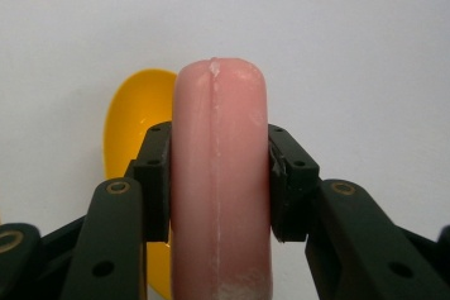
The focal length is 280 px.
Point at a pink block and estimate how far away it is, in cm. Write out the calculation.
Position in the image: (220, 193)
Edge pixels: (171, 181), (266, 180)
Size in pixels = √((266 − 171)² + (181 − 180)²) = 95 px
Actual size ≈ 2.8 cm
Distance from the camera = focal length × actual size / size in pixels = 280 × 2.8 / 95 = 8.3 cm
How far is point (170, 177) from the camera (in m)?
0.086
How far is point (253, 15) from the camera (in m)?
0.231
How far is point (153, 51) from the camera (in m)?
0.212
